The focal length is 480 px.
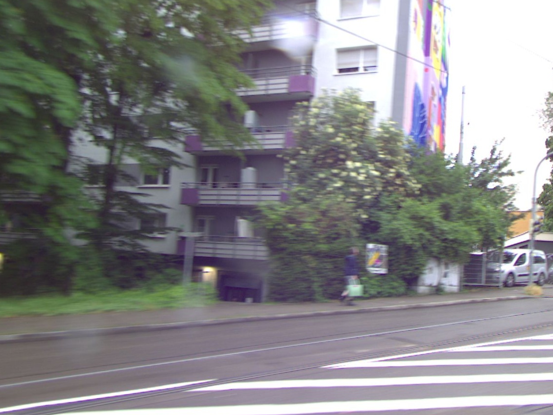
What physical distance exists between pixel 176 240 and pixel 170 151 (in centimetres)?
506

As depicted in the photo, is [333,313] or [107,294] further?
[107,294]

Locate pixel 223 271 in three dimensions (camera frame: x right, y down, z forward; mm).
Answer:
(-2783, 3246, 25879)

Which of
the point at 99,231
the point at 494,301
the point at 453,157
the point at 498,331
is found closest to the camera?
the point at 498,331

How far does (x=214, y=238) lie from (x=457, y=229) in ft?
41.4

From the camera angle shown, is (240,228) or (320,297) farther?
(240,228)

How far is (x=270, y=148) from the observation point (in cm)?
2567

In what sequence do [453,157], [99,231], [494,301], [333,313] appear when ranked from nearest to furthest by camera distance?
1. [333,313]
2. [494,301]
3. [99,231]
4. [453,157]

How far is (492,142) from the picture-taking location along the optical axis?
2451 cm

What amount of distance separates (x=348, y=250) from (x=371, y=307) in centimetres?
188

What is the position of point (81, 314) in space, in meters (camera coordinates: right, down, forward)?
(-4.42, 2.35, 11.44)

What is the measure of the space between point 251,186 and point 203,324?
47.5ft

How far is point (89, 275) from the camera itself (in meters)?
17.1

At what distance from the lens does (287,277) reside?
15.1m

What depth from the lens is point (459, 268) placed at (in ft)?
63.0

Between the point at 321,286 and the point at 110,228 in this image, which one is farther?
the point at 110,228

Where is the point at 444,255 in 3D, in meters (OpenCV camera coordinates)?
(6.64, 1.78, 18.47)

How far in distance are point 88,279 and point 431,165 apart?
545 inches

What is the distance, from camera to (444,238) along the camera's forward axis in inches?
719

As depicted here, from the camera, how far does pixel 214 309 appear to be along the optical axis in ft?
40.4

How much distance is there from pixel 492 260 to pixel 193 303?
45.3ft

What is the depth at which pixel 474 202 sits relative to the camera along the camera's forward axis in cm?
1960

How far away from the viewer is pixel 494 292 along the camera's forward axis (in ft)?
55.1
